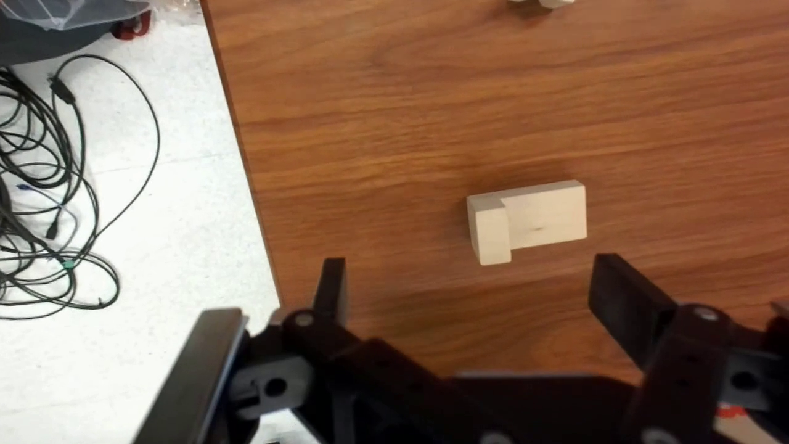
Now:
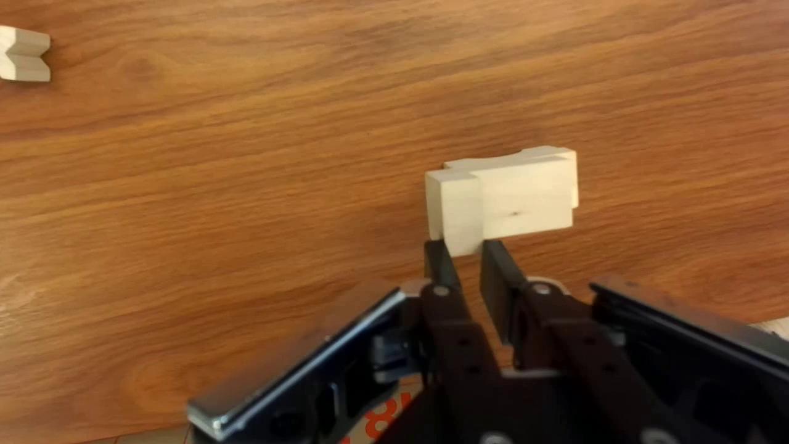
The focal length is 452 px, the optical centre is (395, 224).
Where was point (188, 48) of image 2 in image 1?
out of view
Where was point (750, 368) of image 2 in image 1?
on the gripper
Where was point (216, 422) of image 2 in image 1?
on the gripper
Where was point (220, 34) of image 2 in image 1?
out of view
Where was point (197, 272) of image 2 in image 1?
[629, 240]
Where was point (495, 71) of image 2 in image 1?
out of view
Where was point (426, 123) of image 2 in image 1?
out of view
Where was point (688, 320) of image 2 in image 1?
on the gripper
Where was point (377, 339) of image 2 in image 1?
on the gripper
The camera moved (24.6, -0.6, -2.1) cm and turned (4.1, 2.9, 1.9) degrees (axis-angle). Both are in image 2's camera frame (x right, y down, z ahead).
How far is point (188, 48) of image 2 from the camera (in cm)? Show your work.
Match in image 1: out of view, so can't triangulate
Estimated depth ~ 25.1 cm
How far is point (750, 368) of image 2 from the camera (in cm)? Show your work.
Match in image 1: it moves with the camera, so can't triangulate
Estimated depth ~ 9.8 cm
